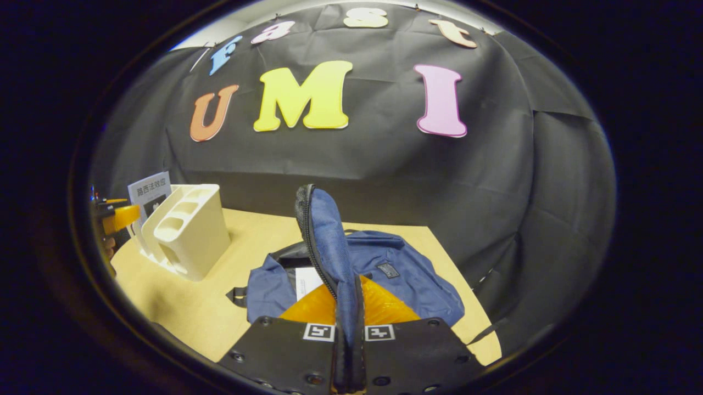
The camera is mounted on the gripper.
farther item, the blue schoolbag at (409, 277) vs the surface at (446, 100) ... The surface at (446, 100)
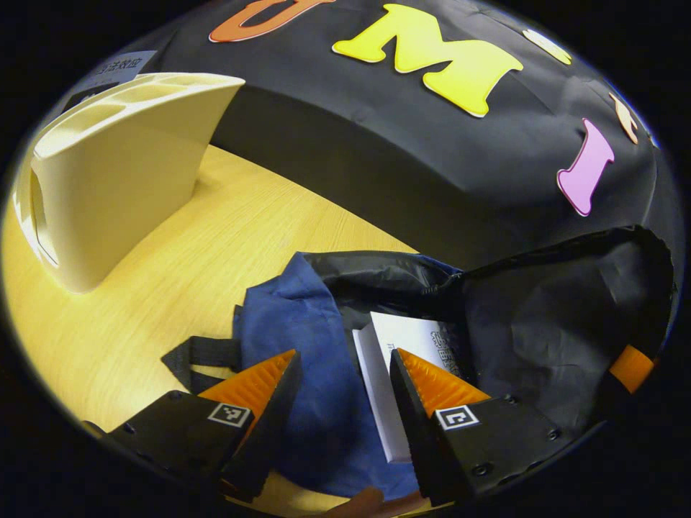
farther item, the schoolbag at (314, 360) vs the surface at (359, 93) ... The surface at (359, 93)
